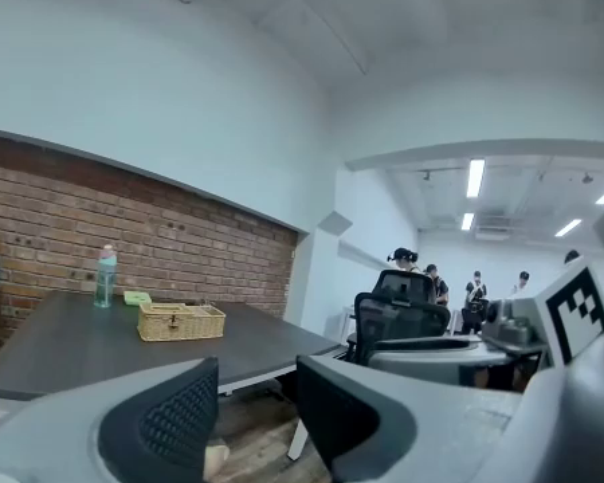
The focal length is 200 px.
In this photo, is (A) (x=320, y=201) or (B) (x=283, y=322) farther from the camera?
(A) (x=320, y=201)

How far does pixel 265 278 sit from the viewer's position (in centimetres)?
161.1

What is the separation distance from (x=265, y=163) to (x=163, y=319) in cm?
123.2

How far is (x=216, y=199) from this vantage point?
118.7 cm

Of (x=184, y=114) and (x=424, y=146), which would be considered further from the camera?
(x=424, y=146)

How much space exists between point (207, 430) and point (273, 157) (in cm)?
159.6

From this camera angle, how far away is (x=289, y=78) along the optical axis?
1.644m

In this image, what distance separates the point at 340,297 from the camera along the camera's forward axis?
246.3 cm

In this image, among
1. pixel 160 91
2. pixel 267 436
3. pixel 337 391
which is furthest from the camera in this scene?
pixel 267 436

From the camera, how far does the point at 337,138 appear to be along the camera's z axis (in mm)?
2006

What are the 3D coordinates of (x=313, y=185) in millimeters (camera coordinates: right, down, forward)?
(112, -516, 1874)

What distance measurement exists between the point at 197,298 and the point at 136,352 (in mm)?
795

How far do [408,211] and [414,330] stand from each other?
4849 mm

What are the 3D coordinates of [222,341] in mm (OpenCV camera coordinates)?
(-290, 376, 660)

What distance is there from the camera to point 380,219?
10.984ft

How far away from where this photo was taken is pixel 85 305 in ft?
1.724

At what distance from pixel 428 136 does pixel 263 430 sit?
249.3 cm

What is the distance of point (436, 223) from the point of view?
204.31 inches

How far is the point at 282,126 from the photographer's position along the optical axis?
5.116 ft

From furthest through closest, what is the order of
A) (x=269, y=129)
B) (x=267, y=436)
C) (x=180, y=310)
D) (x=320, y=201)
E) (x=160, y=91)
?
(x=320, y=201) > (x=269, y=129) > (x=267, y=436) > (x=160, y=91) > (x=180, y=310)

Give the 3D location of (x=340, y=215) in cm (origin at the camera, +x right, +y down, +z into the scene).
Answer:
(34.7, -23.7, 184.6)

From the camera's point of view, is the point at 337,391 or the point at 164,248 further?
the point at 164,248
